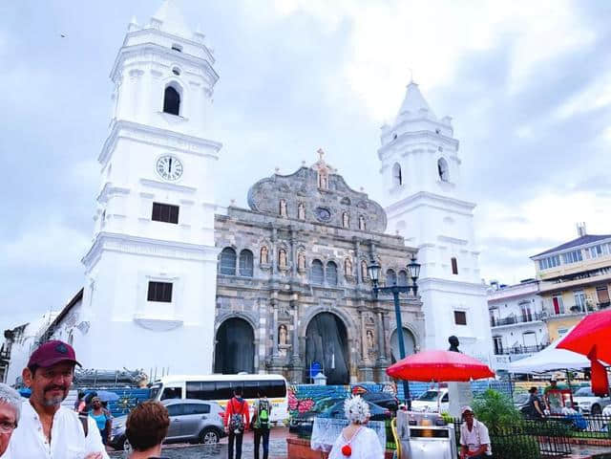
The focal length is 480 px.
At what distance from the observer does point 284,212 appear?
28234mm

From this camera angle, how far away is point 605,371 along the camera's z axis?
229 inches

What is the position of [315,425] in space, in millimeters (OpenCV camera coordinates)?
(159, 3104, 7695)

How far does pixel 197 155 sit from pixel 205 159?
0.48 meters

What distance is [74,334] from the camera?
2425 cm

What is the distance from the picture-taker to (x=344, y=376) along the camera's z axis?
26.6 meters

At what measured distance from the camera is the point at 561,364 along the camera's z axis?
11953mm

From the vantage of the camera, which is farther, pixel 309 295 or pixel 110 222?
pixel 309 295

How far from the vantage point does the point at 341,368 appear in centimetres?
2681

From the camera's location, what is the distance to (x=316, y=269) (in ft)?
92.2

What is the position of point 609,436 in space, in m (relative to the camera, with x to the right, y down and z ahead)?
(6.63, 4.50, 10.55)

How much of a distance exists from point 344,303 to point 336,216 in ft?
18.2

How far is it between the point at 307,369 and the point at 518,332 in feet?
79.4

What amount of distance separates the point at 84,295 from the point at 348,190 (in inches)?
653

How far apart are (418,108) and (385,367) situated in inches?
734

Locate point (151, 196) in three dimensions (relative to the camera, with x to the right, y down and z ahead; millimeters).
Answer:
(-7386, -1578, 23188)

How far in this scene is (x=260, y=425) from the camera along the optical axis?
35.7ft

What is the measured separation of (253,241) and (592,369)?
21.3 meters

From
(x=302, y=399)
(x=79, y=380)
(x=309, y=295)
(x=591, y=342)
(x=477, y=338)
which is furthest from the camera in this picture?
(x=477, y=338)

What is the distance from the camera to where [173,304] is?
22156 millimetres

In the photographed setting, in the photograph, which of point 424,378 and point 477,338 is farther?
point 477,338

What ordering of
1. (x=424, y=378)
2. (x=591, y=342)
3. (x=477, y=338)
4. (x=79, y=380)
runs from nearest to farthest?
1. (x=591, y=342)
2. (x=424, y=378)
3. (x=79, y=380)
4. (x=477, y=338)
